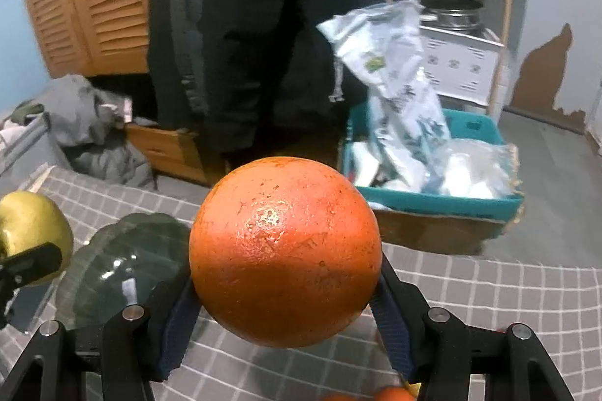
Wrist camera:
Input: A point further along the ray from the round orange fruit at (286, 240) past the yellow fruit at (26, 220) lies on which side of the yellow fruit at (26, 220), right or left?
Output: Left.
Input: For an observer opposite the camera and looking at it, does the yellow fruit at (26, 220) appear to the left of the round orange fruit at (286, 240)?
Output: No.
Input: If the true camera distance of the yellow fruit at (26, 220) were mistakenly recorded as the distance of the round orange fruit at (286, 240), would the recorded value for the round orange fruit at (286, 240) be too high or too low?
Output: Too high.
